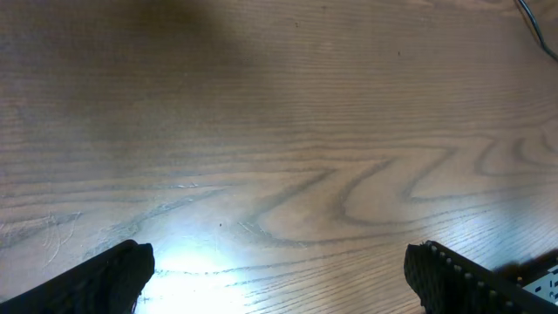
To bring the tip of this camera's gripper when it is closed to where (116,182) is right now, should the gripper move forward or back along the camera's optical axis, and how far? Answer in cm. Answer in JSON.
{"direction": "forward", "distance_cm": 11.9}

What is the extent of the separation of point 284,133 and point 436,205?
0.757 ft

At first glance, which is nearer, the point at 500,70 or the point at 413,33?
the point at 413,33

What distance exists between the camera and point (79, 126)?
203 millimetres

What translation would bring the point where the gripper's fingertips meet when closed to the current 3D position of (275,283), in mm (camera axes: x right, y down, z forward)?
(-4, 87, 176)

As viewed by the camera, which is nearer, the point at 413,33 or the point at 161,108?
the point at 161,108

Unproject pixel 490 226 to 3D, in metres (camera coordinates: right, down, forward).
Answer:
(0.306, 0.101, 0.409)

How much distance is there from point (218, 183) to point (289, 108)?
97 mm

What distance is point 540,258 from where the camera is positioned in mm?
466

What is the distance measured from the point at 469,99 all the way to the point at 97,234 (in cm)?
45.2

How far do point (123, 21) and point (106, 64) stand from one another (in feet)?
0.118

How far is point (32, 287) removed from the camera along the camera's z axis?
0.640ft

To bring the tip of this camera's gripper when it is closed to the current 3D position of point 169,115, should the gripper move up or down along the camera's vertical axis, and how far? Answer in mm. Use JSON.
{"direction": "up", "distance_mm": 68}

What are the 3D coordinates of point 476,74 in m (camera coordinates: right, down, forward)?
(0.270, -0.115, 0.388)

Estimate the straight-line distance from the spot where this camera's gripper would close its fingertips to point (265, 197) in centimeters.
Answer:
17.0

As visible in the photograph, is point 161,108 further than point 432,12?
No

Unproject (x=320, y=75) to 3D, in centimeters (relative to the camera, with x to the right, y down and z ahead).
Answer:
(3.9, -8.3, 28.5)

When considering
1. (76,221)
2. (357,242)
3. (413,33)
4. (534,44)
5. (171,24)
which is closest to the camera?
(76,221)

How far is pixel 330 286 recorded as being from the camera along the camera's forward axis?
0.976 ft

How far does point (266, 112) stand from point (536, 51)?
0.479 m

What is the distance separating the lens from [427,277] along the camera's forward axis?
0.089 metres

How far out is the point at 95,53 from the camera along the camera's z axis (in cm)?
20.6

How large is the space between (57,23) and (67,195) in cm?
12.1

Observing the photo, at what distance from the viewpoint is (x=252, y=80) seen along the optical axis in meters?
0.256

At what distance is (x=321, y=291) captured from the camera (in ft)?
0.960

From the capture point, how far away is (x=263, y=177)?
0.863 ft

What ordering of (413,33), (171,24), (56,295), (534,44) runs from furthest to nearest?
(534,44) > (413,33) > (171,24) > (56,295)
